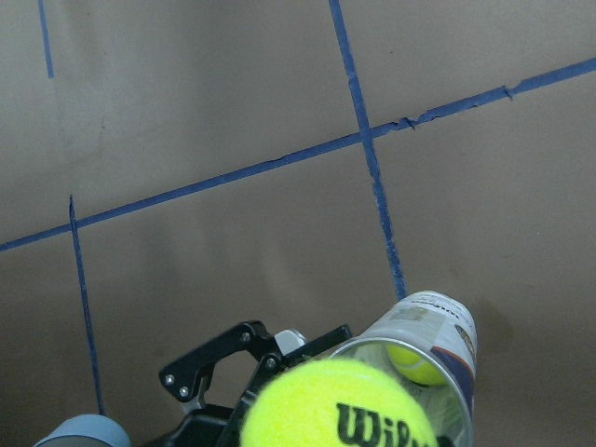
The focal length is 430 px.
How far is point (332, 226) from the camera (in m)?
0.430
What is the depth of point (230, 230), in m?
0.476
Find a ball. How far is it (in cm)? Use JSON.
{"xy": [331, 402], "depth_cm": 13.4}
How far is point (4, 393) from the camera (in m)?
0.616
